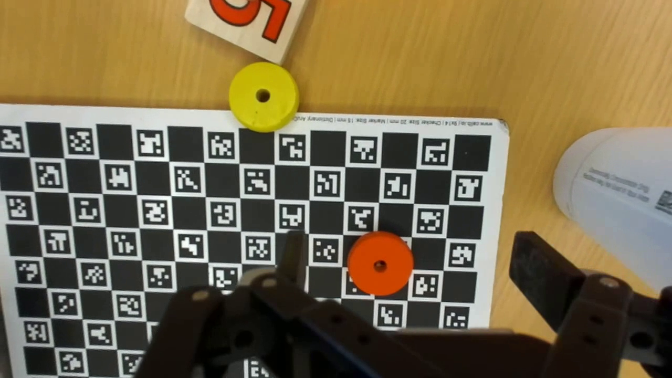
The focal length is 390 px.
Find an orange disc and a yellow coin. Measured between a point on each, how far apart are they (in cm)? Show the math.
Orange disc: at (381, 256), depth ≈ 21.6 cm
Yellow coin: at (264, 88), depth ≈ 20.2 cm
Gap in the image plane ≈ 11.0 cm
Depth gap = 21.6 - 20.2 = 1.4 cm
Distance = √(gap in the image plane² + depth gap²) = √(11.0² + 1.4²) = 11.1 cm
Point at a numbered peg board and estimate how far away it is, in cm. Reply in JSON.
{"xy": [255, 24], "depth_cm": 19.6}
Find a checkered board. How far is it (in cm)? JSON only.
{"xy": [157, 197], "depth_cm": 22.2}
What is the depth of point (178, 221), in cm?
22.5
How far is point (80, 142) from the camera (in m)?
0.217
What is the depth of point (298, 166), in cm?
21.7
